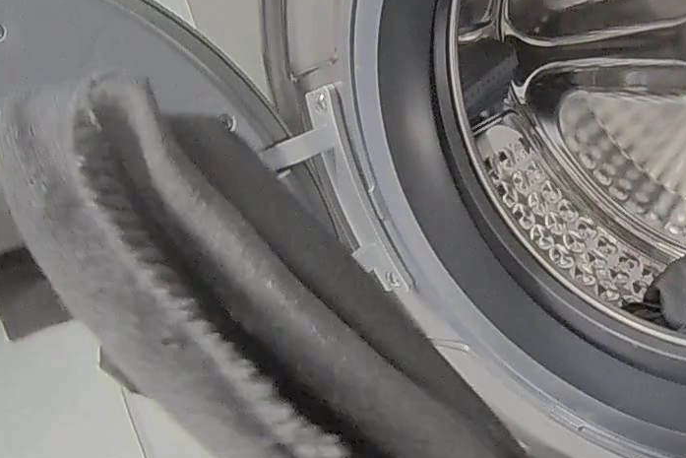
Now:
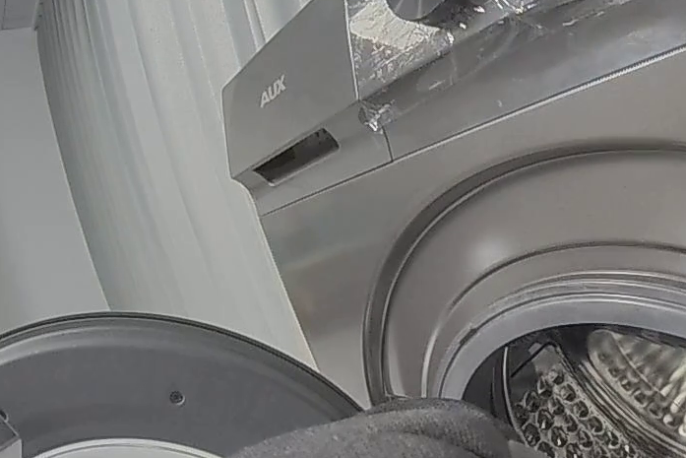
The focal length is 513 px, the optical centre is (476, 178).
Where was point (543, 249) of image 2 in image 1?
out of view
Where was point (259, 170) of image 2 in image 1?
out of view
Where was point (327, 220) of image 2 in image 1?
out of view
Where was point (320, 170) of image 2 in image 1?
out of view
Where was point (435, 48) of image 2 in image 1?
out of view
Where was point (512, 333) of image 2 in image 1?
out of view
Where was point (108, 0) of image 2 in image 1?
out of view
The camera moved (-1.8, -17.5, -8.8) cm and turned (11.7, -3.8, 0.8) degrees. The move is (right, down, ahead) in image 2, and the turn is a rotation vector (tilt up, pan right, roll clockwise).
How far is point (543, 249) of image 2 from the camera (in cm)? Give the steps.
Same point in image 1: out of view, so can't triangulate
Depth by eye: about 26.4 cm
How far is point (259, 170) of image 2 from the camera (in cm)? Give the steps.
Same point in image 1: out of view, so can't triangulate
Depth by eye: about 39.5 cm
